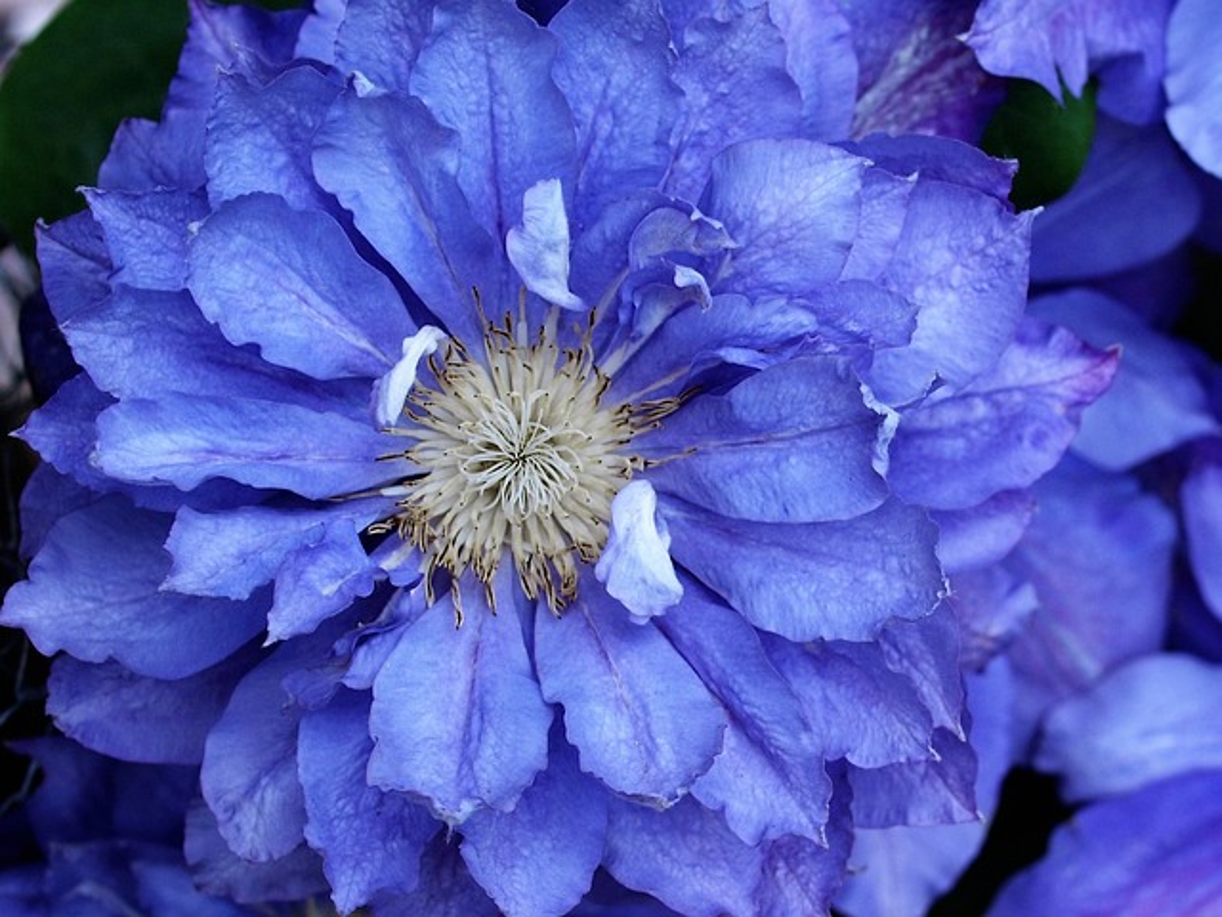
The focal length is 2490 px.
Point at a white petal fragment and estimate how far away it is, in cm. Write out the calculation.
Position in the image: (638, 554)
Edge pixels: (631, 484), (646, 619)
Apparent size = √((646 − 631)² + (619 − 484)²) = 136 px
True size ≈ 1.5 cm
Distance from the camera = focal length × true size / apparent size = 2490 × 1.5 / 136 = 27.5 cm
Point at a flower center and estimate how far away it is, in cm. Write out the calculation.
Position in the image: (516, 463)
Edge pixels: (459, 612), (550, 333)
Apparent size = √((550 − 459)² + (612 − 333)²) = 293 px
True size ≈ 3.6 cm
Distance from the camera = focal length × true size / apparent size = 2490 × 3.6 / 293 = 30.6 cm
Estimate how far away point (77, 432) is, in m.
0.289
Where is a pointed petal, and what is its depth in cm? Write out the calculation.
Position in the image: (245, 444)
Edge pixels: (100, 432), (409, 467)
Apparent size = √((409 − 100)² + (467 − 432)²) = 311 px
True size ≈ 3.6 cm
Distance from the camera = focal length × true size / apparent size = 2490 × 3.6 / 311 = 28.8 cm
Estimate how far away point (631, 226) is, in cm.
28.3
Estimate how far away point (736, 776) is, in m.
0.291
